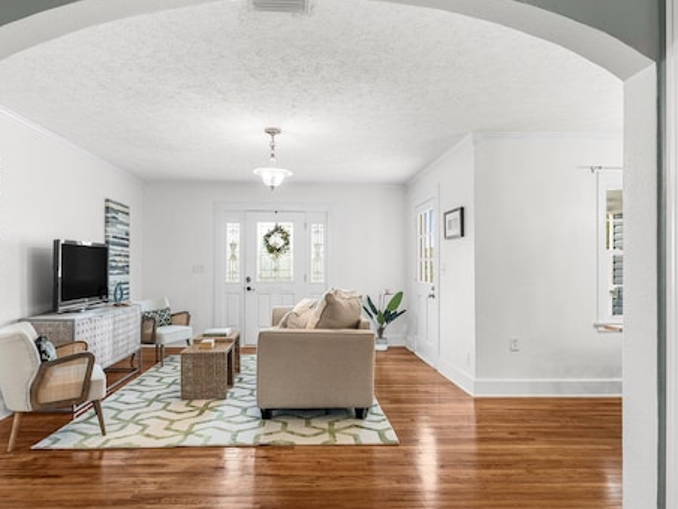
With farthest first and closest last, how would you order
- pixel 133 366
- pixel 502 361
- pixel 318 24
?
pixel 133 366 > pixel 502 361 > pixel 318 24

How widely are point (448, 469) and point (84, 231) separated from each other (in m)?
4.26

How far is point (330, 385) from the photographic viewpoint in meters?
3.61

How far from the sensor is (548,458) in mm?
3008

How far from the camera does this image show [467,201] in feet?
15.5

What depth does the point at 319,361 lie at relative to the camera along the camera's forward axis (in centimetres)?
357

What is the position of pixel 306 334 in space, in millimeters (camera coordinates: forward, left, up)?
(3530, 243, -585)

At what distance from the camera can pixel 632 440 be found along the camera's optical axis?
1.46 metres

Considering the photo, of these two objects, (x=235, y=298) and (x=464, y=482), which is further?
(x=235, y=298)

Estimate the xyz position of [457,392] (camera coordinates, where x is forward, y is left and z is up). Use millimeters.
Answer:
(4541, -1091, -1288)

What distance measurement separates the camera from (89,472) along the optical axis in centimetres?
268

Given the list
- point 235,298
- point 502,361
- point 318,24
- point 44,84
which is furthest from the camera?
point 235,298

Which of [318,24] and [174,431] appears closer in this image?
[318,24]

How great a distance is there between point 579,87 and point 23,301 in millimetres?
4602

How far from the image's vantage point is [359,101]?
3.61 metres

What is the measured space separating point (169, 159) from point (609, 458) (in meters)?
4.93

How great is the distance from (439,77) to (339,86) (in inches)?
25.8

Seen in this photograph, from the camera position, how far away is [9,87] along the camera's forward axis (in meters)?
3.27

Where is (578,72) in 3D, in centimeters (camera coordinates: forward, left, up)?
(317, -151, 114)

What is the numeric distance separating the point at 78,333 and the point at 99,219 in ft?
6.27

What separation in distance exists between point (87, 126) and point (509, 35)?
345cm

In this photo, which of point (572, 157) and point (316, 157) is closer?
point (572, 157)

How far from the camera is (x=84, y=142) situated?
4725 mm
